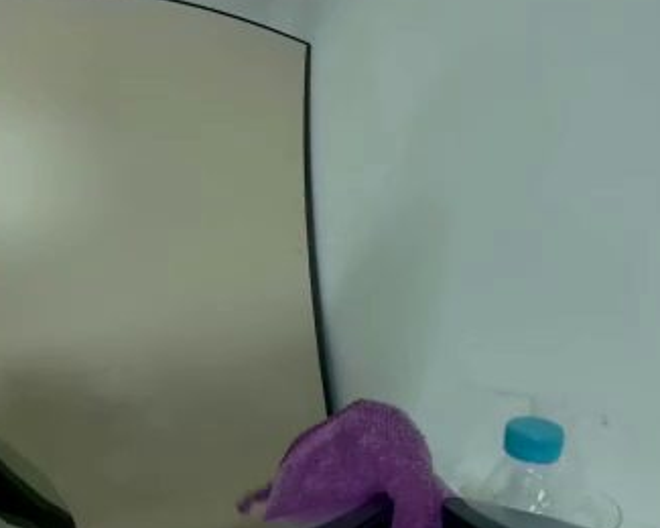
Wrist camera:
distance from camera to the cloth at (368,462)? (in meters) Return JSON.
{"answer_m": 0.095}
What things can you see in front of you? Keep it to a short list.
Purple cloth, clear bottle with blue cap, dark-edged beige panel, pale wall
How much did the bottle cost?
I can't tell the bottle's price from this photo.
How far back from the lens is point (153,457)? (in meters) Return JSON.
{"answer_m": 0.447}
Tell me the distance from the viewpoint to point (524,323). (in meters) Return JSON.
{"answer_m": 0.297}
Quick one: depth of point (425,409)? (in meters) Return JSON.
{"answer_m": 0.407}
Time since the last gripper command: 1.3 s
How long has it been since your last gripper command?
1.3 s
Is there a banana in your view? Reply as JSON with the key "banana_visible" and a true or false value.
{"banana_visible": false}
